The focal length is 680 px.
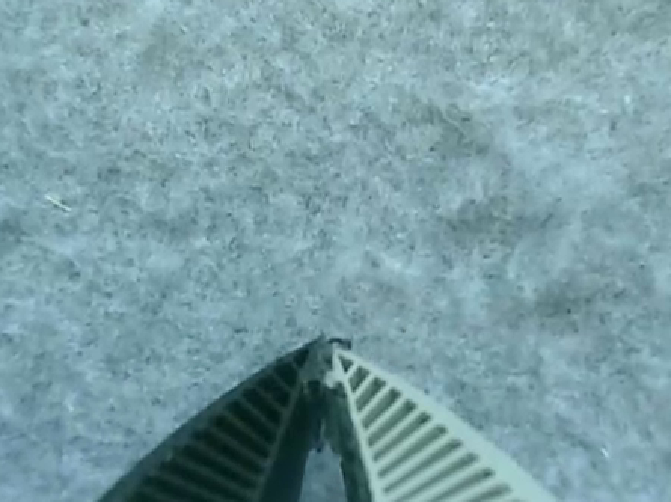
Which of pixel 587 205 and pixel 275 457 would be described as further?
pixel 587 205

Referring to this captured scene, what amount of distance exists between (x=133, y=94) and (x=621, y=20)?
0.340ft

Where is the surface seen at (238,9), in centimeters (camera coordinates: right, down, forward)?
(-2.0, -5.1, 14.6)

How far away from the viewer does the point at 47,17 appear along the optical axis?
0.482 feet

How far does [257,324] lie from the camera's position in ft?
0.451

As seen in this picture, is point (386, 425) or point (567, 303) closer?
point (386, 425)

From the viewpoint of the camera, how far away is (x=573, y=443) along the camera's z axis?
0.436ft

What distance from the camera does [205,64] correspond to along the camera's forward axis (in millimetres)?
144

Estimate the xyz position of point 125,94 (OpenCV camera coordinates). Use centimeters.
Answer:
(-4.4, -3.3, 14.4)

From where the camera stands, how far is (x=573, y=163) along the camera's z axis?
140 mm

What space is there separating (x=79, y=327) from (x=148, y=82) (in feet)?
0.173

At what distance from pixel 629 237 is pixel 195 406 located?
0.308 ft

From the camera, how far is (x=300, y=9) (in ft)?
0.476

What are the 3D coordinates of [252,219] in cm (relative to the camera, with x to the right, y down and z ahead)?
(-1.7, -0.7, 14.0)

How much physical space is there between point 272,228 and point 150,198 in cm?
2.6

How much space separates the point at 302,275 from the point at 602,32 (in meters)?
0.081

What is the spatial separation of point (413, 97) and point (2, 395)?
0.103 metres

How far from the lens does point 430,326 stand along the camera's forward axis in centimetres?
13.6

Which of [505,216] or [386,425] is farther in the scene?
[505,216]

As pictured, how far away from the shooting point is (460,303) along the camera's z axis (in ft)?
0.449

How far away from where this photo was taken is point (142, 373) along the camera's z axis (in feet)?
0.450
